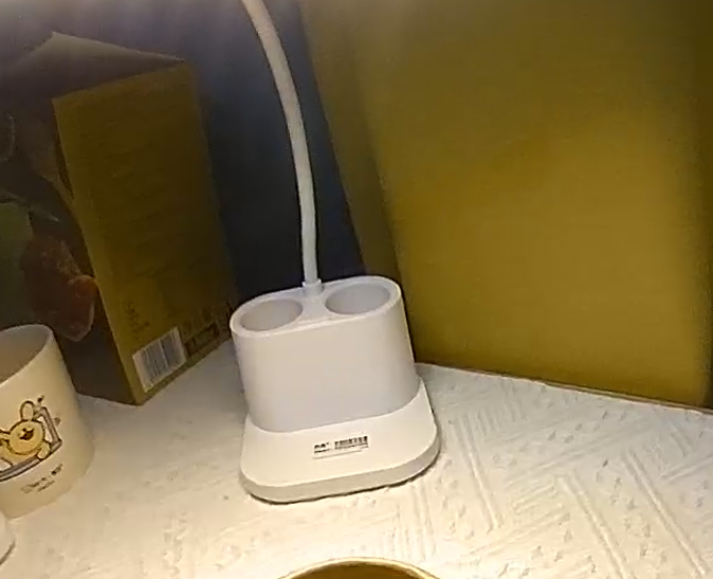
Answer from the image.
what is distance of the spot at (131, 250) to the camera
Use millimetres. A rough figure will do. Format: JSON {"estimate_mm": 413}
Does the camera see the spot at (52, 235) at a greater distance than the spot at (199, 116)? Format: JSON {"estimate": false}
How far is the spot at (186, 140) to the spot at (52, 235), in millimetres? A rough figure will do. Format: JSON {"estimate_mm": 114}
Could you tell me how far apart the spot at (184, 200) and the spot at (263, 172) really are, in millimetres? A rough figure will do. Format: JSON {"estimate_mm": 60}
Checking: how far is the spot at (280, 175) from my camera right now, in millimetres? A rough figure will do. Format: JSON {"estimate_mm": 463}
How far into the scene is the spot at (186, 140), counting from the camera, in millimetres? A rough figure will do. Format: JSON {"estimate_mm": 445}
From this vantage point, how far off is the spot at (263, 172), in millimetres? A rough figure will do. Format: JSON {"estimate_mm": 467}
